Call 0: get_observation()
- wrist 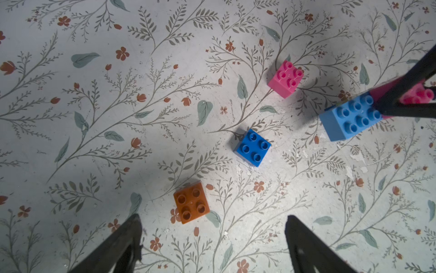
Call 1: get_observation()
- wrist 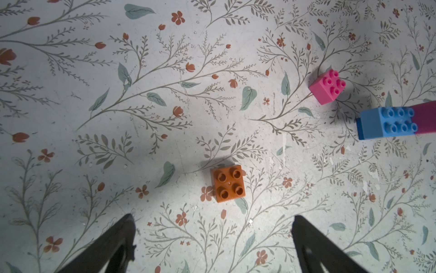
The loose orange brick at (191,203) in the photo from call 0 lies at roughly 6.4 inches from the camera.
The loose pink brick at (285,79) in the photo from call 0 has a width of 1.3 inches.
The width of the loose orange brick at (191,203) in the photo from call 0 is 1.3 inches.
